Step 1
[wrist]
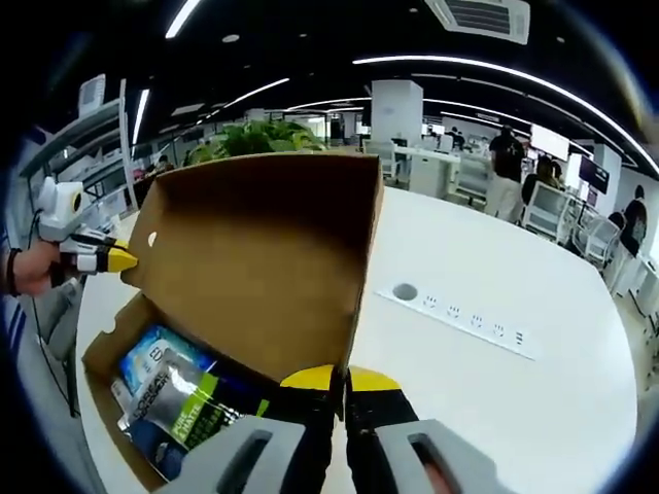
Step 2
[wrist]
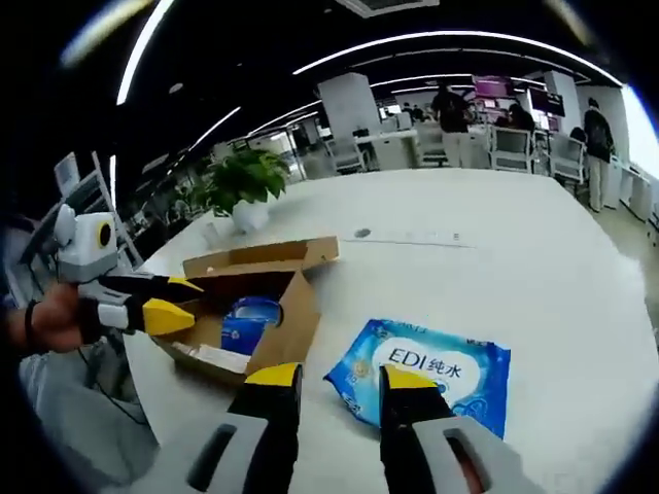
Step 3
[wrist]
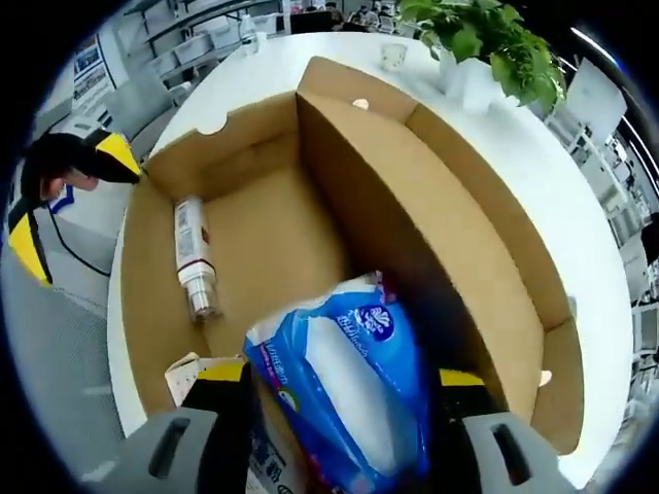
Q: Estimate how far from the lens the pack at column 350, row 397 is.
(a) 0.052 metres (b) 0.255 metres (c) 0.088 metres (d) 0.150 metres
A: c
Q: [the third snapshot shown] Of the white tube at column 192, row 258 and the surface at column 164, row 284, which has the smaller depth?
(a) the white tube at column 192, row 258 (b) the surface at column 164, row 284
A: b
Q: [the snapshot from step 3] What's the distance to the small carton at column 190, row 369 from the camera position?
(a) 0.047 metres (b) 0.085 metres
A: b
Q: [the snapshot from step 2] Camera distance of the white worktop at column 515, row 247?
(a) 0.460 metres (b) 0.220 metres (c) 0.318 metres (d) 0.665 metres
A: c
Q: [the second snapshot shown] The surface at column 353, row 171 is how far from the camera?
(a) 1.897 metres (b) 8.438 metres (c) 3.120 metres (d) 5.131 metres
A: c
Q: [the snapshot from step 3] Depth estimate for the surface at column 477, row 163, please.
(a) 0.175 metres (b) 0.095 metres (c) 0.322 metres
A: a
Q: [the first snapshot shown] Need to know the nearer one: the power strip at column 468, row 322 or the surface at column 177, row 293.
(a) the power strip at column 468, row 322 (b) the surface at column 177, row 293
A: b
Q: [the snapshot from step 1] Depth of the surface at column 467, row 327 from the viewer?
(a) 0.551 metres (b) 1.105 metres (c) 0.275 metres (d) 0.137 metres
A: c
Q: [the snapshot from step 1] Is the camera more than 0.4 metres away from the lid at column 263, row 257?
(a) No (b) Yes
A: a
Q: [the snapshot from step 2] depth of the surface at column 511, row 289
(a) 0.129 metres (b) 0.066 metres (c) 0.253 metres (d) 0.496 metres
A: c
